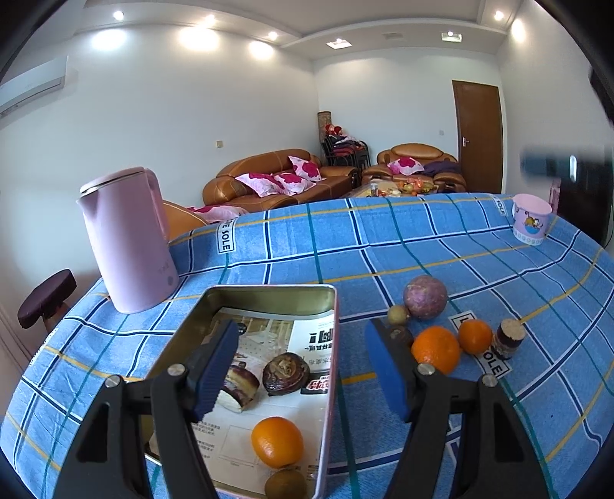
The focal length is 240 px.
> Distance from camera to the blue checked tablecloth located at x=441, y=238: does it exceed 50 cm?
no
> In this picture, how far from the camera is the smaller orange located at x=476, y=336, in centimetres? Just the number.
16.5
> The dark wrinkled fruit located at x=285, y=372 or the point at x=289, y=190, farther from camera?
point at x=289, y=190
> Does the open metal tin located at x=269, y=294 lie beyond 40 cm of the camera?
no
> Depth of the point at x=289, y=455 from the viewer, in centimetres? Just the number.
11.2
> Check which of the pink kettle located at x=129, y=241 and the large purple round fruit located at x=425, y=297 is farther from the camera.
pink kettle
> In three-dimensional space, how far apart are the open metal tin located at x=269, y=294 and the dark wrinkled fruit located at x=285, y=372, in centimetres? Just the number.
9.8
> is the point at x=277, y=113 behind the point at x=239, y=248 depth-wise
yes
